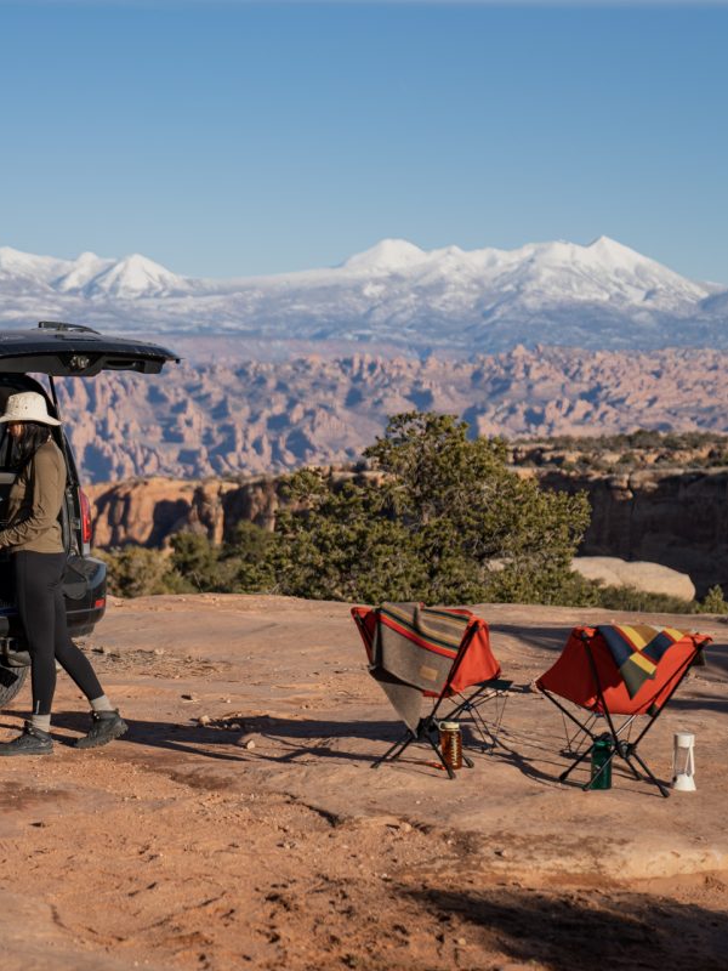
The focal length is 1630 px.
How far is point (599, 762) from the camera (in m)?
8.28
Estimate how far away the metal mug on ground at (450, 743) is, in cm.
853.1
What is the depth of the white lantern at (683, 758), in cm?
828.9
